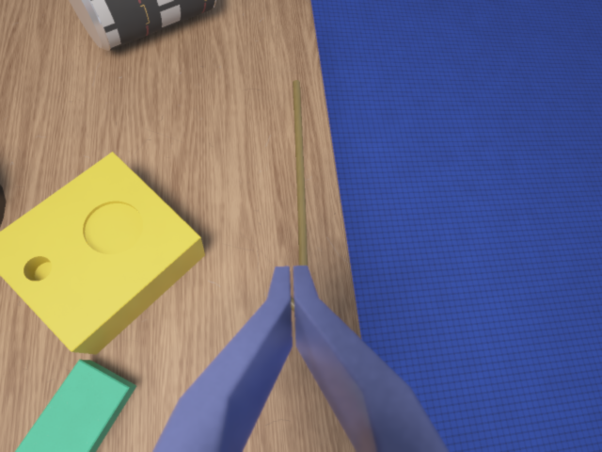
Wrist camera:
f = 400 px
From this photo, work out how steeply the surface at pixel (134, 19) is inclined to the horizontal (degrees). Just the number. 83
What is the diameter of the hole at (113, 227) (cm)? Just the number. 4
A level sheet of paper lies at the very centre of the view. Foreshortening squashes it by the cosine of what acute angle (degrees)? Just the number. 22
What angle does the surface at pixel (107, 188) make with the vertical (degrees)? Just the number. 90
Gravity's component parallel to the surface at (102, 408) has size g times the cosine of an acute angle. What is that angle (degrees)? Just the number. 90
